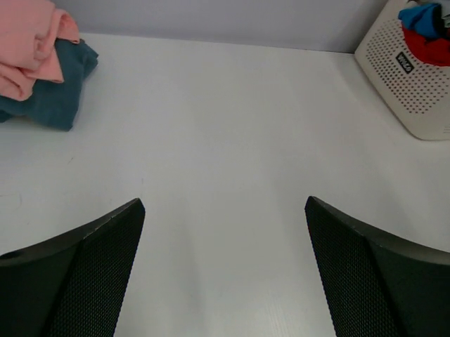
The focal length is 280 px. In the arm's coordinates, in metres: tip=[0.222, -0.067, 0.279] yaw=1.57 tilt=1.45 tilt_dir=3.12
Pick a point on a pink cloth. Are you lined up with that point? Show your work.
Pink cloth: pixel (31, 24)
Where the gripper would land if lowered straight down: (183, 287)
Offset right in the picture ≈ -0.250 m
Offset up in the picture ≈ 0.314 m
Picture right, in the arm's axes = (cos(yaw), sin(yaw)) = (cos(1.57), sin(1.57)) = (0.001, 1.000)
Picture up, in the arm's axes = (-sin(yaw), cos(yaw)) = (-1.000, 0.001)
Move = offset right * picture right + offset up * picture up = -0.250 * (0.001, 1.000) + 0.314 * (-1.000, 0.001) = (-0.314, -0.250) m
Target = tip + move = (0.222, -0.067) + (-0.314, -0.250) = (-0.092, -0.317) m
Length of the move = sqrt((-0.314)^2 + (-0.250)^2) = 0.401 m
Lined up (within 0.02 m)? 0.401 >= 0.02, so no
